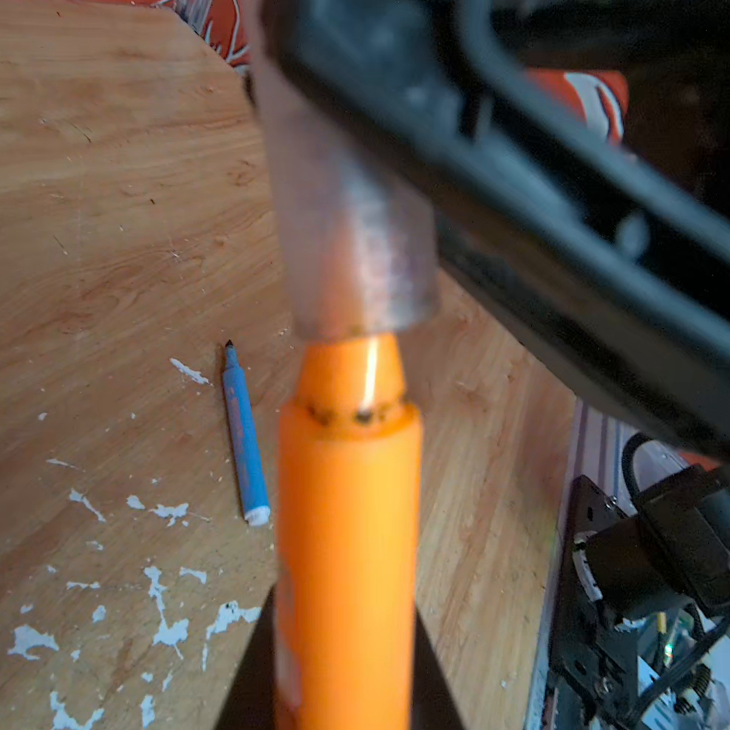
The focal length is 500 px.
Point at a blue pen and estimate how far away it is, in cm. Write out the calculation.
Location: (243, 434)
Edge pixels: (225, 345), (258, 526)
Apparent size = √((258 − 225)² + (526 − 345)²) = 184 px
Physical size ≈ 11.8 cm
Distance from the camera = focal length × physical size ÷ apparent size = 500 × 11.8 ÷ 184 = 32.1 cm
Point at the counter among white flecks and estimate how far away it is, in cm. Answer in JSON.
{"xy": [165, 619], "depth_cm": 24.1}
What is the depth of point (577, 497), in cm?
46.5
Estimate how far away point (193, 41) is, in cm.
64.6
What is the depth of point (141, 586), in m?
0.244
